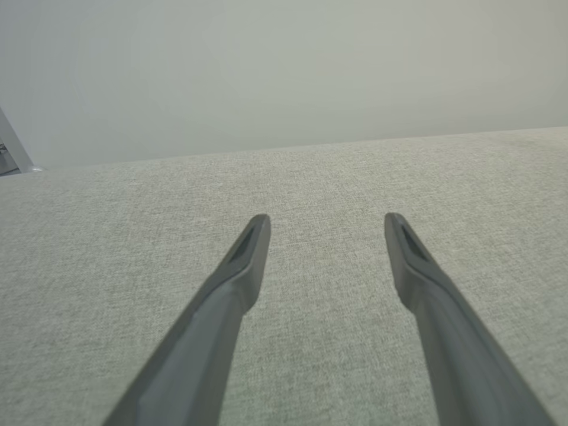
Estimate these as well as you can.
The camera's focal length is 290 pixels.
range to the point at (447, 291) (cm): 6.7
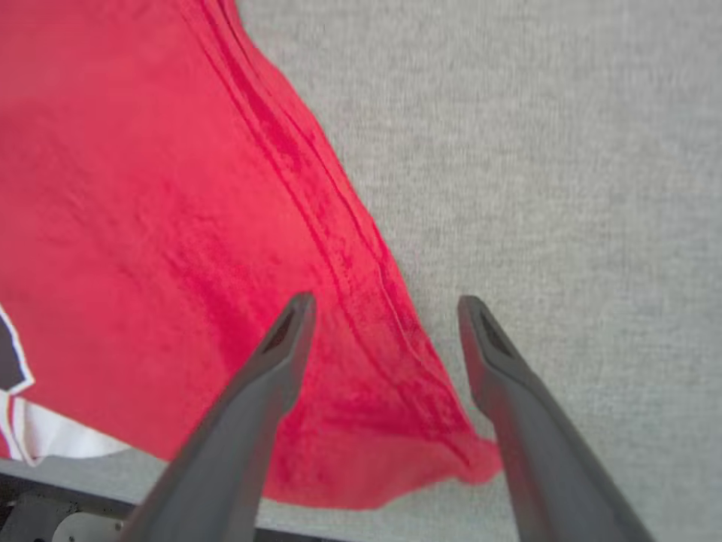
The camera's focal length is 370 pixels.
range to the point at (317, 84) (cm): 14.4
